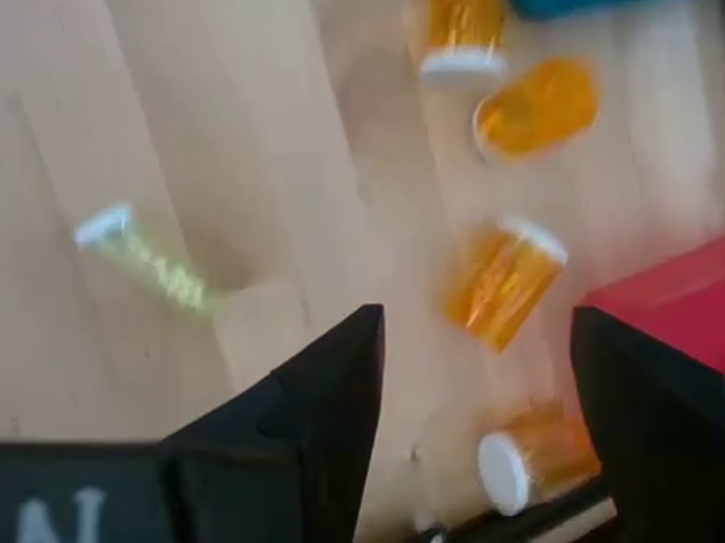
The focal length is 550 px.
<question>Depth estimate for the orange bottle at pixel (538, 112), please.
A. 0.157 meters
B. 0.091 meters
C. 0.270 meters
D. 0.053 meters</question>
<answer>C.</answer>
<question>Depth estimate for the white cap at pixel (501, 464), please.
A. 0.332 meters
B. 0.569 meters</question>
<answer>A.</answer>
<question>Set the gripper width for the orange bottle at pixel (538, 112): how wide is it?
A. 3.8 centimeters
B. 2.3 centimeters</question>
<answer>A.</answer>
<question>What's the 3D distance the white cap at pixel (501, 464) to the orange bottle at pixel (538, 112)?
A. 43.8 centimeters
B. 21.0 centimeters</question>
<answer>B.</answer>
